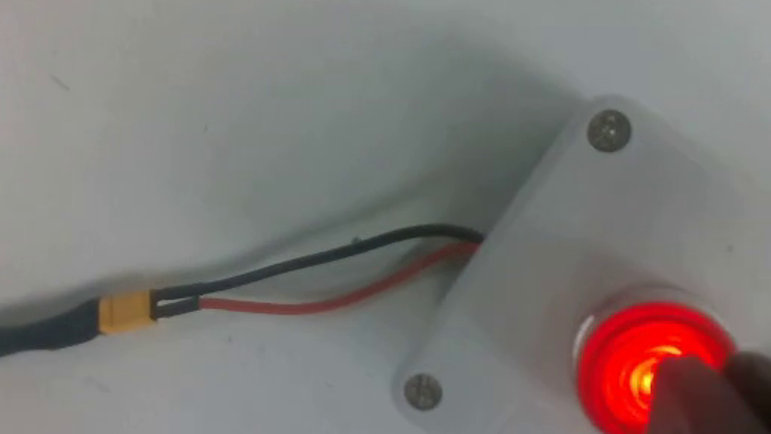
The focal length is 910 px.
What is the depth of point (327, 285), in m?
0.242
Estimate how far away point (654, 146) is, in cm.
15.7
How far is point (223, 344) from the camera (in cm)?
25.0
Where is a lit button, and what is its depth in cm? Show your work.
Location: (640, 360)
Endpoints: (586, 411), (691, 307)
Span in the image = √((691 - 586)² + (411 - 307)²) = 148 px
Actual span ≈ 2.4 cm
Distance = focal length · actual span / span in the image = 910 · 2.4 / 148 = 14.8 cm
